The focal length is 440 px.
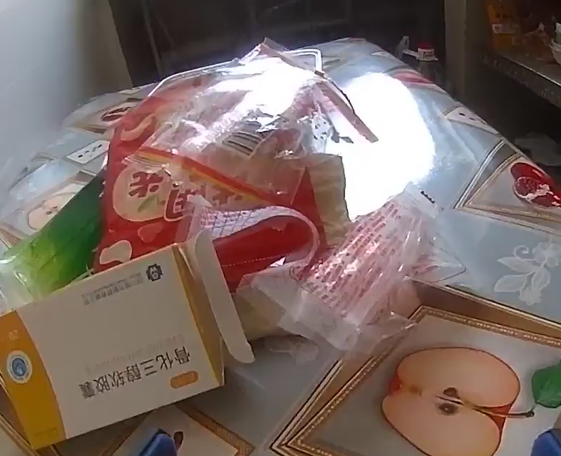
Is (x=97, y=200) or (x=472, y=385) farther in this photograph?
(x=97, y=200)

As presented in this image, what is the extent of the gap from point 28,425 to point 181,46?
66.93 inches

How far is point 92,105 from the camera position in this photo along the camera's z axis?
755 mm

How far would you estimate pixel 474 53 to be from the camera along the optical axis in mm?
1101

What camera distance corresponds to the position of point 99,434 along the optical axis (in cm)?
20.6

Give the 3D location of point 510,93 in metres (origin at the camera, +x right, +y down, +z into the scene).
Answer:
(0.674, -0.444, 1.175)

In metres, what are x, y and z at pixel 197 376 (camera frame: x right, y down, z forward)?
(-0.041, 0.068, 0.197)

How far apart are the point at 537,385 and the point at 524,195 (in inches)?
6.50

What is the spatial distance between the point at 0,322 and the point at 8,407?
79 mm

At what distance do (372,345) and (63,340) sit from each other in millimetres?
159

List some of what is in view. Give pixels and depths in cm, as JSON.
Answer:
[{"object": "table", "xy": [491, 234], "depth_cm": 26.9}, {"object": "white-and-orange medicine box", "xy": [113, 348], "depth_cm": 19.5}, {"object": "red printed snack bag", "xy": [177, 192], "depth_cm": 26.5}, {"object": "green plastic bottle", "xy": [49, 256], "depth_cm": 25.2}]

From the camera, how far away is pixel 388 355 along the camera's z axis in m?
0.21

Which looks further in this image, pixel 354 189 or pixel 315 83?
pixel 354 189

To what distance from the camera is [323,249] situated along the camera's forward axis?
21.6 centimetres

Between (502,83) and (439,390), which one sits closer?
(439,390)

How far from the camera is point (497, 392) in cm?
18.0

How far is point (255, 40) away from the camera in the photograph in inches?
60.78

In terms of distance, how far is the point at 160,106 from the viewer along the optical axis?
1.075ft
